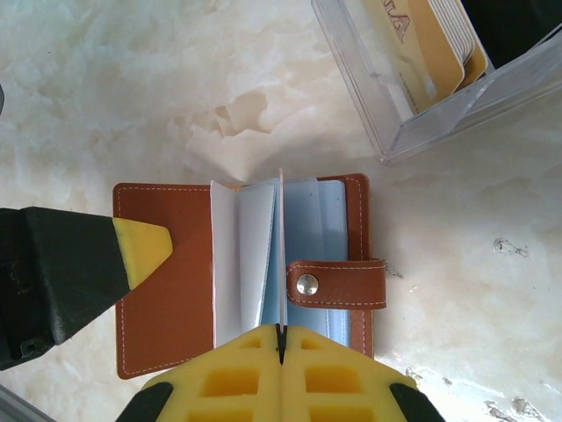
**Question:** What is the distance between the camera and the surface at (128, 203)?
**Answer:** 7.4 inches

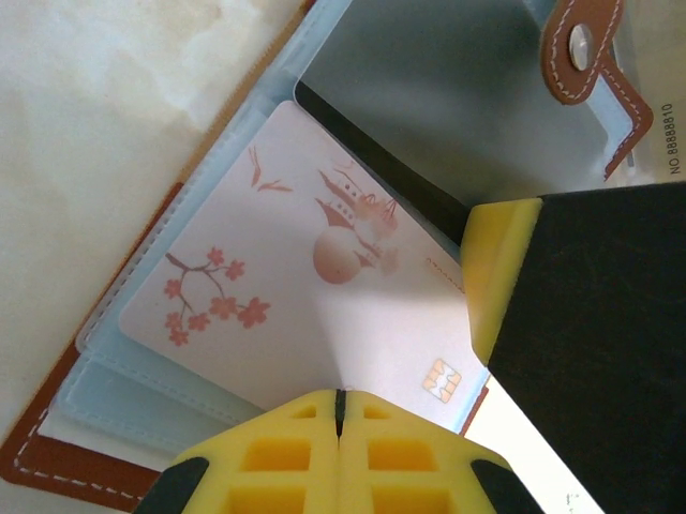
**Question:** What is the distance between the camera and the surface at (421, 18)?
**Answer:** 3.7 inches

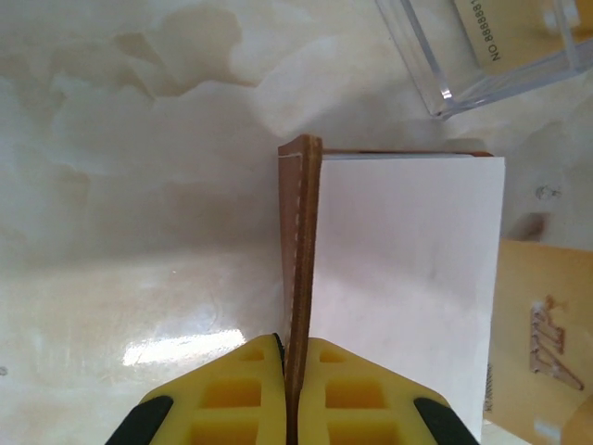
**Question:** What is the distance between the camera and the surface at (196, 105)?
**Answer:** 4.9 inches

